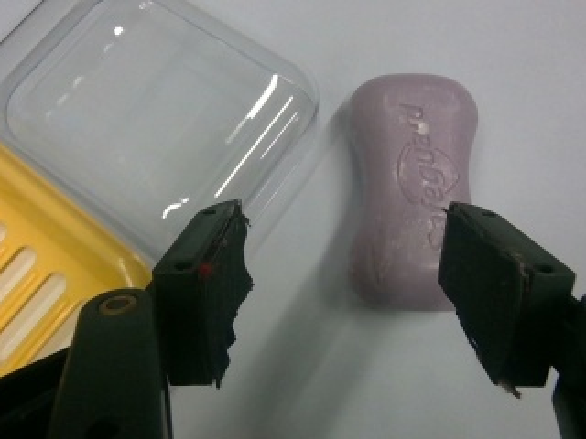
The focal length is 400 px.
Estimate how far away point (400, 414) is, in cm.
15.0
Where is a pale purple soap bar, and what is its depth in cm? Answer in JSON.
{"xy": [414, 110], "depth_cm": 14.4}
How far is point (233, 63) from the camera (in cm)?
18.6
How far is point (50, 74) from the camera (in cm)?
18.6
